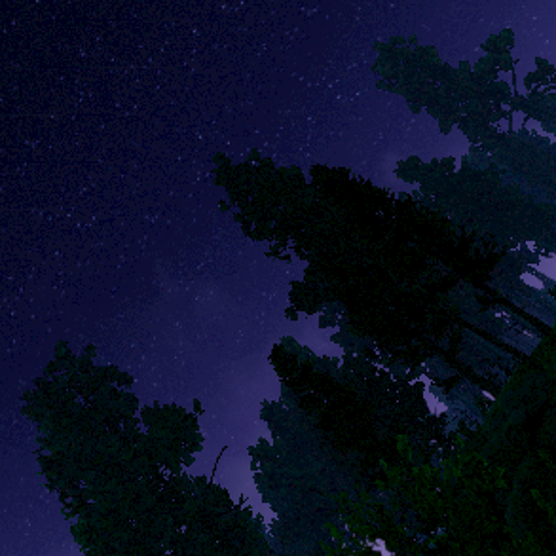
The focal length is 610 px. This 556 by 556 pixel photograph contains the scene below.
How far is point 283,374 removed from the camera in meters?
50.9

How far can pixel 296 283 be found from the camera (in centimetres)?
6842

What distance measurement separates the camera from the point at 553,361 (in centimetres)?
3128

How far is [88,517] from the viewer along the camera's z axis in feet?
248

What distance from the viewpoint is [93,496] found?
77991 millimetres

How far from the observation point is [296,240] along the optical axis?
66.0 m

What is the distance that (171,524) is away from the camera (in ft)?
273
